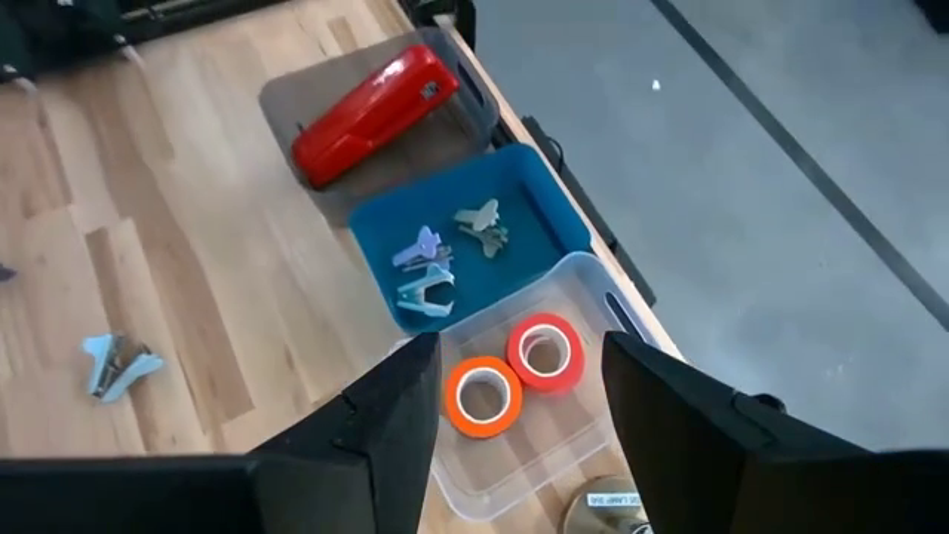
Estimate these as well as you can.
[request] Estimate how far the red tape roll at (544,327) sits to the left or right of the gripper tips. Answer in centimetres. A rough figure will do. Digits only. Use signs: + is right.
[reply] 4
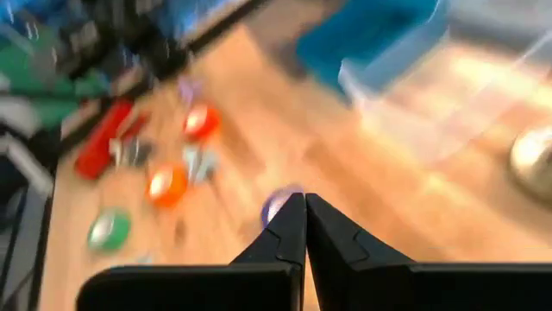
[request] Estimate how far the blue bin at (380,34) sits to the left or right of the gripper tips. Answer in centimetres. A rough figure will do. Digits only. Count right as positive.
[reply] 15
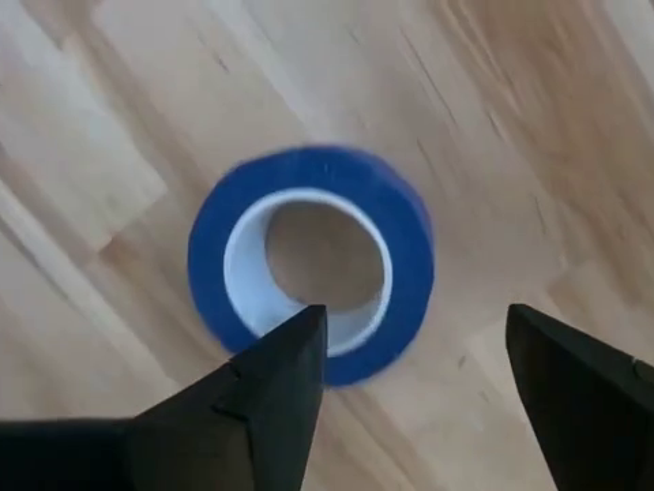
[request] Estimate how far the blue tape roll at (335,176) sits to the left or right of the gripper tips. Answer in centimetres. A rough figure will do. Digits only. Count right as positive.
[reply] -2
